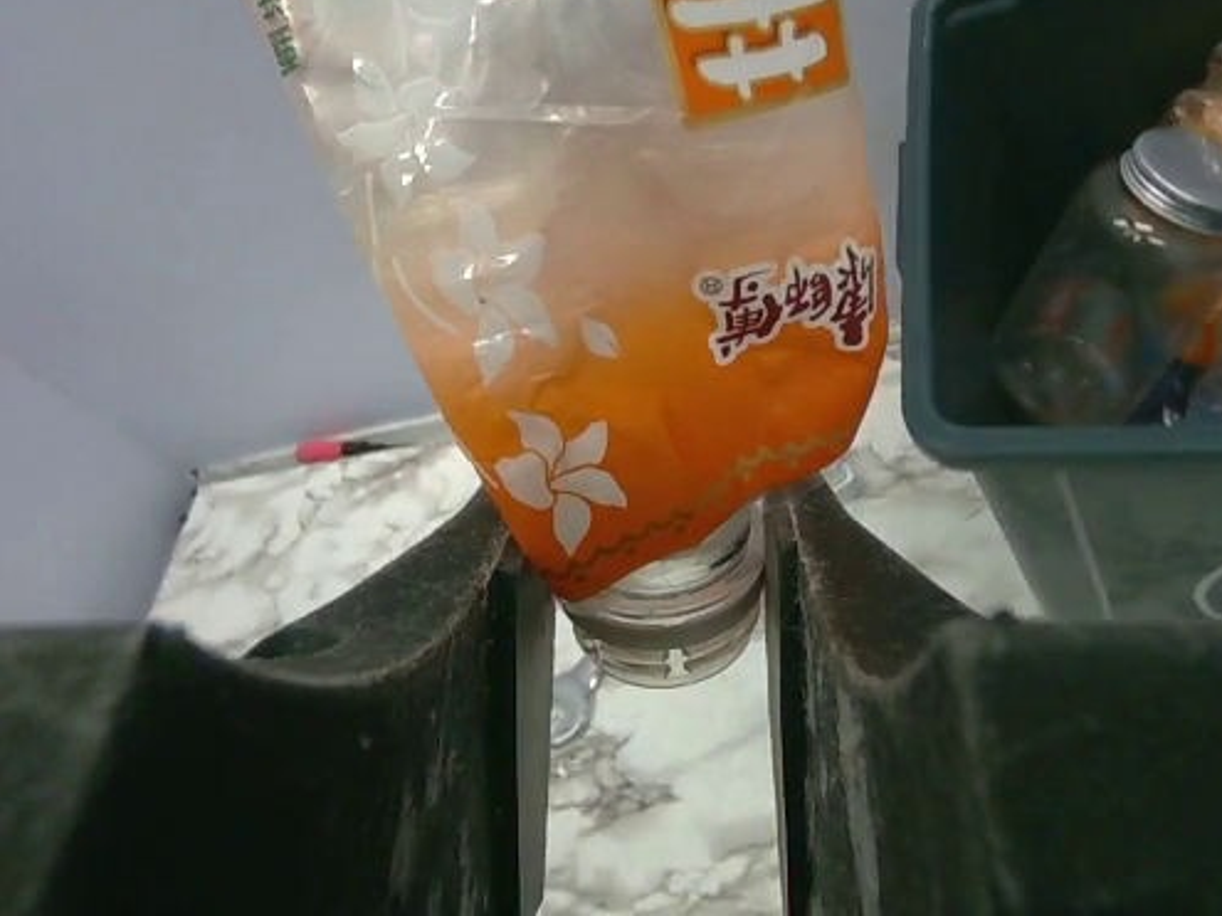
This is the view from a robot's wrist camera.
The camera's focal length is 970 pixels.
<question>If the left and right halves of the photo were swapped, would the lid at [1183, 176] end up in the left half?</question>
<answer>Yes</answer>
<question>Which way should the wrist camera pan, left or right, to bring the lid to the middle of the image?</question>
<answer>Right</answer>
